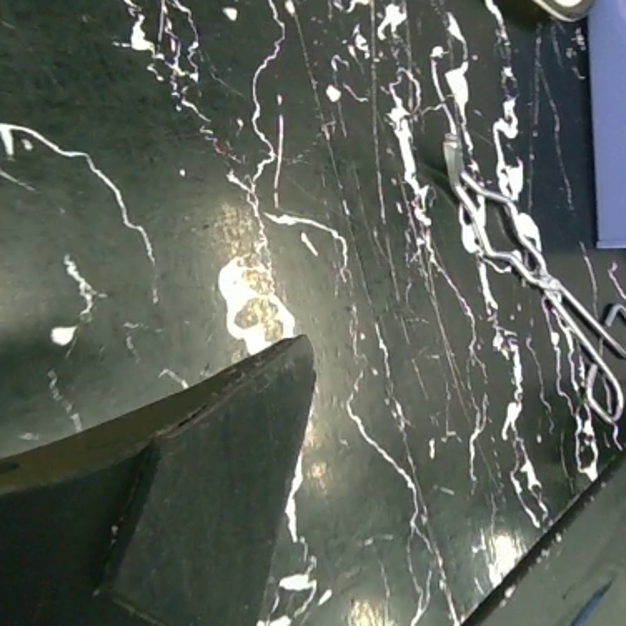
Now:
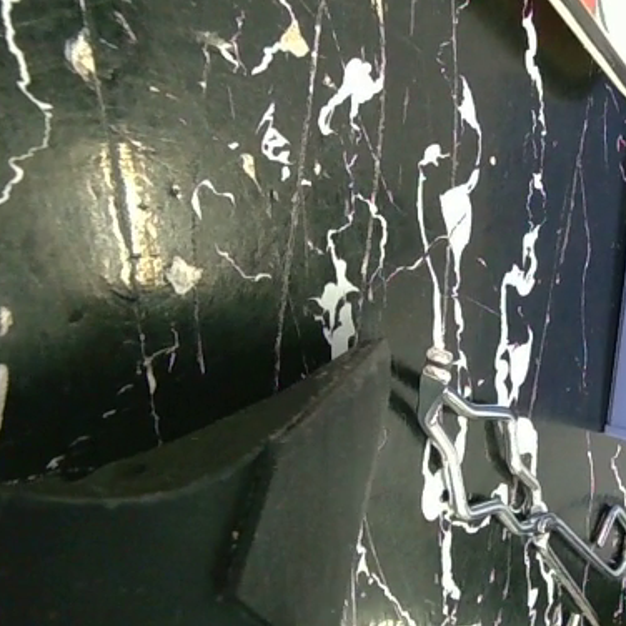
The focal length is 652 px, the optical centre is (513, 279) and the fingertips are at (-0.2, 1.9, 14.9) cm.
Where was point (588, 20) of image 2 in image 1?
out of view
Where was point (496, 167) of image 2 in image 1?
[478, 61]
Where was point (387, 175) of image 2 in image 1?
[415, 60]
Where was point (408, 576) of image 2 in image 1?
[461, 280]
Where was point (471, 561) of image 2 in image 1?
[503, 291]
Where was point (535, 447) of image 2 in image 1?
[537, 235]
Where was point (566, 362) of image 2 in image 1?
[552, 188]
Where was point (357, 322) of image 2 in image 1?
[410, 130]
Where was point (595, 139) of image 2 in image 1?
[548, 49]
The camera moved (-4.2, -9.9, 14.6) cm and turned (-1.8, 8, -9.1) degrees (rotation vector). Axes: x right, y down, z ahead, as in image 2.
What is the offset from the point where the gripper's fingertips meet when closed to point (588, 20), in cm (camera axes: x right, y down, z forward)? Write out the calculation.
Match in image 1: out of view, so can't triangulate
Depth by eye ≈ 19.5 cm
Right of the camera = (x − centre x) × depth / focal length = (588 − 513) × 19.5 / 652 = 2.2 cm
Down from the camera = (y − centre y) × depth / focal length = (20 − 279) × 19.5 / 652 = -7.7 cm
Offset = (right, down, depth) − fingertips = (2.2, -7.7, 19.5) − (-0.2, 1.9, 14.9) = (2.4, -9.6, 4.6) cm
Between the fingers? no
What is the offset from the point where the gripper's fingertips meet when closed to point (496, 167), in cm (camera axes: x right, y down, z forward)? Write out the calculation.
Match in image 1: (478, 61)
Lens distortion: small
With the camera's turn undone = (478, 61) rotated by (1.8, -8, 9.1) degrees = (423, 25)
Parallax in y = 25 − 167 = -142 px
Pixels from centre = 25 − 279 = -254 px
Depth = (focal length × move down − pixels from centre × move ahead) / parallax = (652 × (-9.9) − (-254) × 14.6) / (-142) = (-6454.8 − (-3708.4)) / (-142) = -2746.4 / (-142) = 19.3 cm
Right of the camera = (x − centre x) × depth / focal length = (496 − 513) × 19.3 / 652 = -0.5 cm
Down from the camera = (y − centre y) × depth / focal length = (167 − 279) × 19.3 / 652 = -3.3 cm
Offset = (right, down, depth) − fingertips = (-0.5, -3.3, 19.3) − (-0.2, 1.9, 14.9) = (-0.3, -5.2, 4.4) cm
Between the fingers? no
